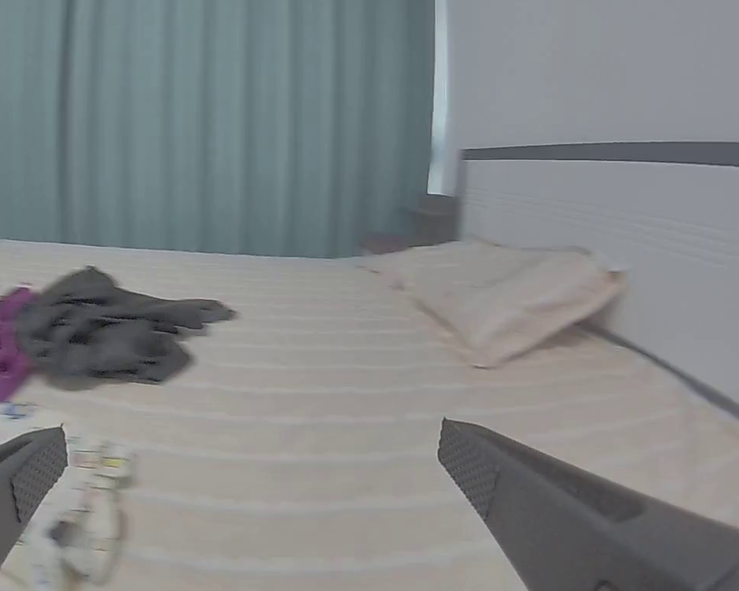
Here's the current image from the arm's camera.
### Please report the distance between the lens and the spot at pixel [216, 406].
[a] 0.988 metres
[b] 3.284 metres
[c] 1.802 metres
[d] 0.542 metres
d

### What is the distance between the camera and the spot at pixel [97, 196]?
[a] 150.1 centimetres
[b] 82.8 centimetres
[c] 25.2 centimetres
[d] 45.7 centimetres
a

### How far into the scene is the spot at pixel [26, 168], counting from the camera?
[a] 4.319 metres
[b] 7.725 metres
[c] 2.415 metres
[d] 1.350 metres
d

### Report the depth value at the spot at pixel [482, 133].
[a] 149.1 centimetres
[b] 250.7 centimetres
a

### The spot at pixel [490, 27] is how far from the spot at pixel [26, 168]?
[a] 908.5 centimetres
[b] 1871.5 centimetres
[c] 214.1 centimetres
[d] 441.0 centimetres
c

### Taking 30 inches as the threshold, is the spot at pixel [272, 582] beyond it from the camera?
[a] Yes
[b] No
b

